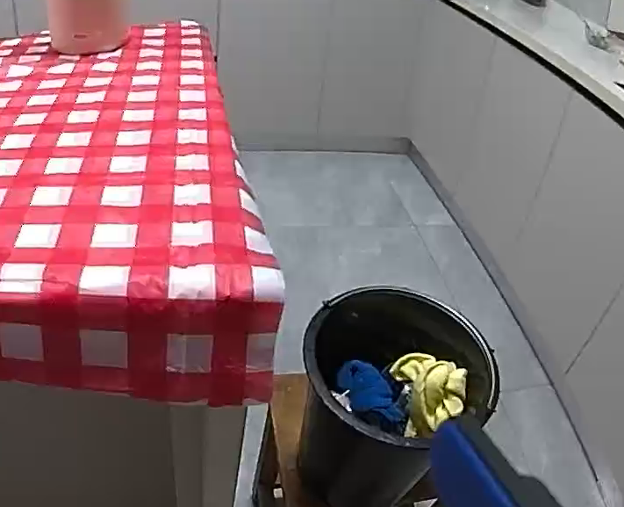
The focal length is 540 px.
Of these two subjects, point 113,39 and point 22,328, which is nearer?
point 22,328

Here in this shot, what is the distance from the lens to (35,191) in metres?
0.43

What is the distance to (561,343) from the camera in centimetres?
146.1

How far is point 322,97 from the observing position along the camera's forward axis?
2.21 meters

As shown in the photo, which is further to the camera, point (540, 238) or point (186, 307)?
point (540, 238)

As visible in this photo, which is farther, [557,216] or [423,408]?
[557,216]

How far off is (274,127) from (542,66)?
119.8 centimetres

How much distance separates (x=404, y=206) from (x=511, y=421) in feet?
3.31

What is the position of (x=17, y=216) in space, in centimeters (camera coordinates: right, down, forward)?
(-24.5, -3.2, 40.0)

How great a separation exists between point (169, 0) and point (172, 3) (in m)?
0.01

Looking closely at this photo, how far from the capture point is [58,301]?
340 millimetres

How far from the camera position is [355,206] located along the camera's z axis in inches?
82.82

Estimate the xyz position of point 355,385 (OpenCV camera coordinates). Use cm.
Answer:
(6.3, 17.6, 70.8)

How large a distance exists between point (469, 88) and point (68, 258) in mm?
1781

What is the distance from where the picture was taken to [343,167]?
2311 millimetres

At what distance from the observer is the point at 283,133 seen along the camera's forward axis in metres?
2.29

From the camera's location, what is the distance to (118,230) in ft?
1.32

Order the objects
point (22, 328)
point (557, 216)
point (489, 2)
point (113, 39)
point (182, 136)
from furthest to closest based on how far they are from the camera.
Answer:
point (489, 2)
point (557, 216)
point (113, 39)
point (182, 136)
point (22, 328)

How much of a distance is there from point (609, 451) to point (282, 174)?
160.0cm

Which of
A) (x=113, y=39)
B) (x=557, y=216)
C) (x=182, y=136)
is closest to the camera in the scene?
(x=182, y=136)

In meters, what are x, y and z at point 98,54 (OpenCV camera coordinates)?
(-0.311, -0.306, 0.723)

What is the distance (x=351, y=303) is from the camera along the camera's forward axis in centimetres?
69.4

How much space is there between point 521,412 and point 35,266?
1.43 m
